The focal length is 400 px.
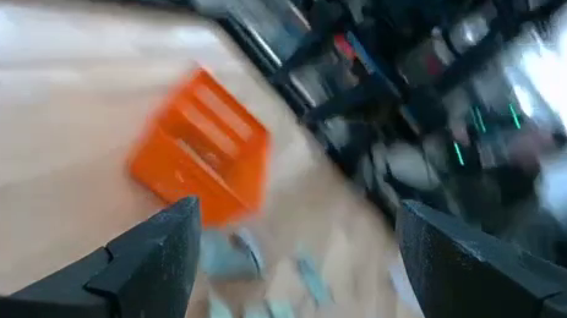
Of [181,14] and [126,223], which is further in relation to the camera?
[181,14]

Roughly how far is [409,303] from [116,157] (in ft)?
1.544

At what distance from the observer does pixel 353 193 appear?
70.8cm

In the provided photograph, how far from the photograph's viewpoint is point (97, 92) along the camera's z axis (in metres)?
0.345

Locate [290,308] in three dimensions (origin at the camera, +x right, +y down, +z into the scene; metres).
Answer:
(0.006, 0.136, 0.363)

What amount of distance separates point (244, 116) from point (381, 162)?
0.411 meters

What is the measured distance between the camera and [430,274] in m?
0.091

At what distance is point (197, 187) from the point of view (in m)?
0.309

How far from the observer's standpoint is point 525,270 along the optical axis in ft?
0.228

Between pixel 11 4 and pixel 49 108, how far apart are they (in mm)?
117

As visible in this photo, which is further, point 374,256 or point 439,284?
point 374,256

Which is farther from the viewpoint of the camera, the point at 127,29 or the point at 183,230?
the point at 127,29

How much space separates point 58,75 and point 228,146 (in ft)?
0.601

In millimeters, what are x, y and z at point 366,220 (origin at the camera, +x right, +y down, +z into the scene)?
(138, 103, 670)

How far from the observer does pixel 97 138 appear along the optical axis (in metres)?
0.310

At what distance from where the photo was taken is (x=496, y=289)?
2.75 inches

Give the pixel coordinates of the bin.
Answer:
(202, 154)

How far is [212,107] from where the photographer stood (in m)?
0.420
